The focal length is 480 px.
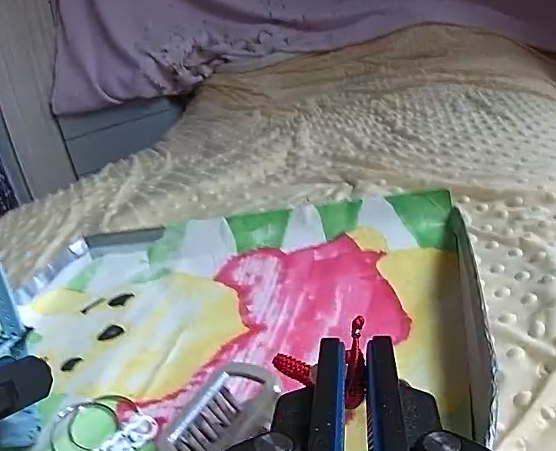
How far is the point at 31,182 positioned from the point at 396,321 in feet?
4.406

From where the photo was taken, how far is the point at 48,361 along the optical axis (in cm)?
30.8

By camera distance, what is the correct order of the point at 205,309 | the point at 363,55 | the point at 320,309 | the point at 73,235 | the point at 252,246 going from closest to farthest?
1. the point at 320,309
2. the point at 205,309
3. the point at 252,246
4. the point at 73,235
5. the point at 363,55

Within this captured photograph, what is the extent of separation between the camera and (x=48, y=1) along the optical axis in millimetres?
1338

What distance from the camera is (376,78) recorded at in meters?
0.915

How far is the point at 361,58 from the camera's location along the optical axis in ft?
3.482

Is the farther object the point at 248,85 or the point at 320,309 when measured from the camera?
the point at 248,85

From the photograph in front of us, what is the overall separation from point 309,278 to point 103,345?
0.507 ft

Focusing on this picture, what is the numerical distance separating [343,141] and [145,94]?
83.1 centimetres

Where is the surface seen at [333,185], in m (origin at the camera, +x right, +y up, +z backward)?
(0.057, 0.042, -0.488)

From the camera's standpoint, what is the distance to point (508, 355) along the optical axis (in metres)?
0.214

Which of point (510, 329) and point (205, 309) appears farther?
point (205, 309)

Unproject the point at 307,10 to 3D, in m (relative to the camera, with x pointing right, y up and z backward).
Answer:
(0.068, 0.595, -1.216)

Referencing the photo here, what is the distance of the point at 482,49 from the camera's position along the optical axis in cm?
92.7

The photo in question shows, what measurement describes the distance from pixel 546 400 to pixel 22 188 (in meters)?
1.421

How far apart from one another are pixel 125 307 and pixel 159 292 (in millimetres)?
30

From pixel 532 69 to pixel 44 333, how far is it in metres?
0.916

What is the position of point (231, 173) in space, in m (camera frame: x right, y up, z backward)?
(-0.056, 0.062, -0.565)

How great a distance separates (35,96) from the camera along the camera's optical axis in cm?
131.3

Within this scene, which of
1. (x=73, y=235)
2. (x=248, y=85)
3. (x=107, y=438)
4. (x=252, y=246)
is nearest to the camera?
(x=107, y=438)

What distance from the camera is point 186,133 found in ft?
2.915

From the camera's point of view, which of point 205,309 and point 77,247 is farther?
point 77,247

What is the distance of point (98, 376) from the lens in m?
0.279
